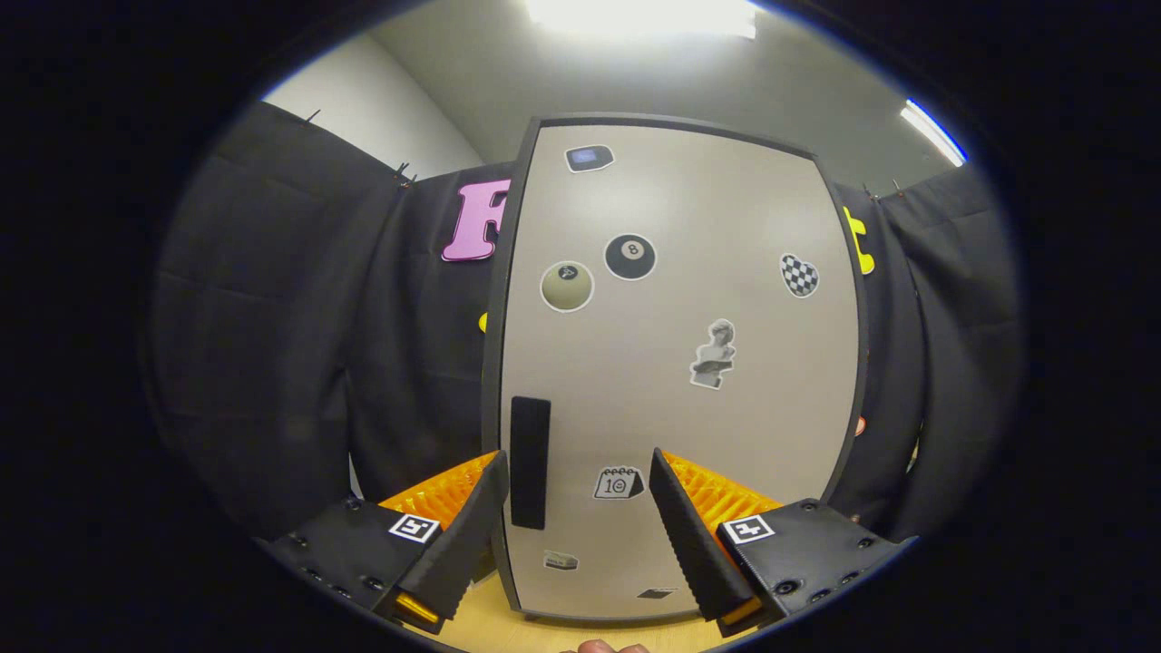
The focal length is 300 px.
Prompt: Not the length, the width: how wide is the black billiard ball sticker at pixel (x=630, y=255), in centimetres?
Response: Around 4.4 cm across.

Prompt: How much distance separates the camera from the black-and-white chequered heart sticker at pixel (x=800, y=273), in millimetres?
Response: Looks like 226 mm.

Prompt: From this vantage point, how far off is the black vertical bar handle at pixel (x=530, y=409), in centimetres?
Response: Looks like 23.5 cm.

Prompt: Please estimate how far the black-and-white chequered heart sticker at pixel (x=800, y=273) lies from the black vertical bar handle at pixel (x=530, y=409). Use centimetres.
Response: Best guess: 28.7 cm.

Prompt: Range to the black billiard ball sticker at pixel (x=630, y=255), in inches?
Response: 9.6 in.

